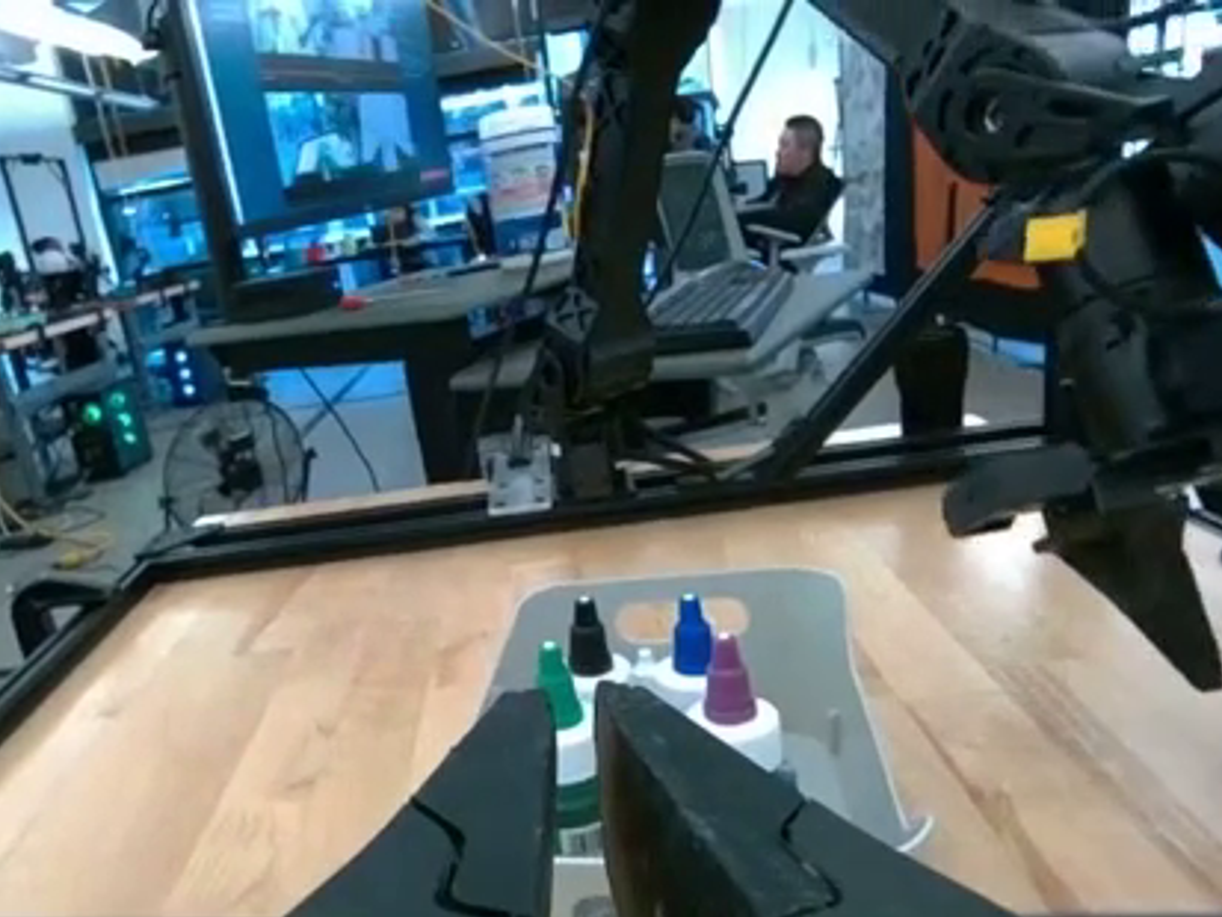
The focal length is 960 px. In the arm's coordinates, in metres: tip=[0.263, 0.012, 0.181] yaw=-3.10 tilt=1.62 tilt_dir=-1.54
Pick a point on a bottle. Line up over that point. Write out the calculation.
Bottle: pixel (747, 714)
Spot straight below the gripper: below the image
Error right in the image ≈ 0.058 m
Error up in the image ≈ 0.158 m
Image right, in the arm's axes = (cos(yaw), sin(yaw)) = (cos(-3.10), sin(-3.10)) = (-0.999, -0.042)
Image up, in the arm's axes = (-sin(yaw), cos(yaw)) = (0.042, -0.999)
Move = error right * image right + error up * image up = 0.058 * (-0.999, -0.042) + 0.158 * (0.042, -0.999) = (-0.051, -0.160) m
Target = tip + move = (0.263, 0.012) + (-0.051, -0.160) = (0.212, -0.148) m
Distance to move = sqrt((-0.051)^2 + (-0.160)^2) = 0.168 m
Lined up to begin with (within 0.02 m)? 0.168 >= 0.02, so no
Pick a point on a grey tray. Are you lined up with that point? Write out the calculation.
Grey tray: pixel (794, 601)
Spot straight below the gripper: below the image
Error right in the image ≈ 0.111 m
Error up in the image ≈ 0.290 m
Image right, in the arm's axes = (cos(yaw), sin(yaw)) = (cos(-3.10), sin(-3.10)) = (-0.999, -0.042)
Image up, in the arm's axes = (-sin(yaw), cos(yaw)) = (0.042, -0.999)
Move = error right * image right + error up * image up = 0.111 * (-0.999, -0.042) + 0.290 * (0.042, -0.999) = (-0.099, -0.294) m
Target = tip + move = (0.263, 0.012) + (-0.099, -0.294) = (0.164, -0.282) m
Distance to move = sqrt((-0.099)^2 + (-0.294)^2) = 0.310 m
Lined up (within 0.02 m)? 0.310 >= 0.02, so no
